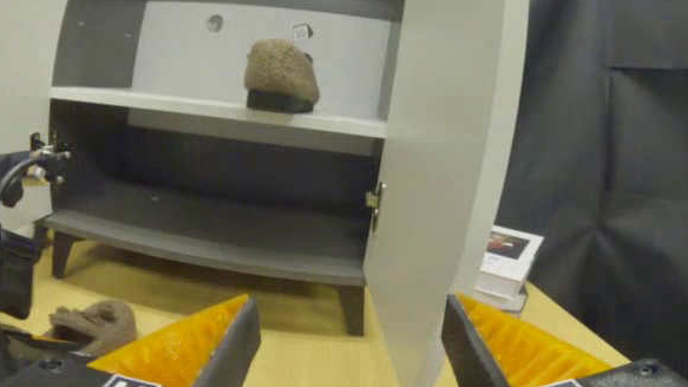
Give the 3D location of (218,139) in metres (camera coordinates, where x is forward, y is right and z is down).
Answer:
(0.648, -0.226, -0.106)

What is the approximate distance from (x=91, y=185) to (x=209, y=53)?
343 mm

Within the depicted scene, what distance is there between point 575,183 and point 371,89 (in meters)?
0.730

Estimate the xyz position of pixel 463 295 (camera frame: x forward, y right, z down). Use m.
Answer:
(0.147, 0.049, 0.049)

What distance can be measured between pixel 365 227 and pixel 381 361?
10.89 inches

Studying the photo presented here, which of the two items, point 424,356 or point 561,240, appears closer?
point 424,356

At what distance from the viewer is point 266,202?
2.224ft

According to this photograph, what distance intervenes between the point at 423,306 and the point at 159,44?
2.230 feet

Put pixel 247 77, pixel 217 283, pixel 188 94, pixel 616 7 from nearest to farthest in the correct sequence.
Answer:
pixel 247 77, pixel 217 283, pixel 188 94, pixel 616 7

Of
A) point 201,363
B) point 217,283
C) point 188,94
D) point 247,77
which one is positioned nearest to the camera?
point 201,363

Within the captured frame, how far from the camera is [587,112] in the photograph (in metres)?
0.899

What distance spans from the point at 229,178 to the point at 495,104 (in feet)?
1.910

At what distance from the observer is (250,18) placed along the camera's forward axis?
0.600 metres

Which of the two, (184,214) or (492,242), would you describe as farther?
(492,242)

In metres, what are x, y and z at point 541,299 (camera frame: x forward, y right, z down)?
(0.669, 0.396, 0.256)

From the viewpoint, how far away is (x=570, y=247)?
3.348 ft

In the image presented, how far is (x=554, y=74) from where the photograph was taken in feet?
2.876

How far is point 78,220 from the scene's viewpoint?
16.75 inches

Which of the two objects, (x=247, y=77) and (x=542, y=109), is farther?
(x=542, y=109)

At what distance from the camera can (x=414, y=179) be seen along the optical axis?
287 mm

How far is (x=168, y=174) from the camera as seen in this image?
663mm

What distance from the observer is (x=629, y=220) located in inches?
34.89

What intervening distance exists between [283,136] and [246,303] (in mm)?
535
